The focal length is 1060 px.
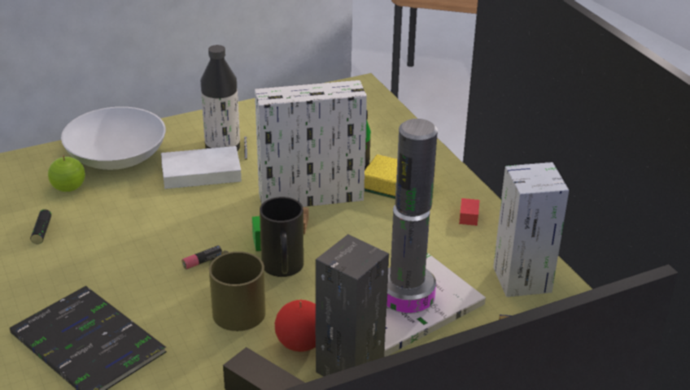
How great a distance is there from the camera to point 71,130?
6.405 feet

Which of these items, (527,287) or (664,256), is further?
(664,256)

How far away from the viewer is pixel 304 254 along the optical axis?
5.643 ft

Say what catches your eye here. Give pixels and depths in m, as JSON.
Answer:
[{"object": "battery", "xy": [201, 257], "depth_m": 1.686}, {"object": "block", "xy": [469, 211], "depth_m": 1.784}]

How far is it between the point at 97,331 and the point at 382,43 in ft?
9.563

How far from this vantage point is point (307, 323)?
1493 mm

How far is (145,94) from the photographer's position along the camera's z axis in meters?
2.160

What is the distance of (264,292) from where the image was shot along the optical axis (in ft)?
5.145

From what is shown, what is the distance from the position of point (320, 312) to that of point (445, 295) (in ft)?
0.881

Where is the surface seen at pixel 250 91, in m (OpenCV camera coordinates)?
(-0.203, -0.222, 2.267)

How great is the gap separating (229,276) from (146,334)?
153mm

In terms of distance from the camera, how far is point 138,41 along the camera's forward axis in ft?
6.861

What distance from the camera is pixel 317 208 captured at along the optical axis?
1.826 m

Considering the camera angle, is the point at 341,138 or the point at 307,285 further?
the point at 341,138

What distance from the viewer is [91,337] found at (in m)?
1.537

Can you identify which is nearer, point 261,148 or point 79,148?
point 261,148

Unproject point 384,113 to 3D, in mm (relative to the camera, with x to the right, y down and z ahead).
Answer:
(78, -162, 2093)

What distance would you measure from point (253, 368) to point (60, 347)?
0.295 meters
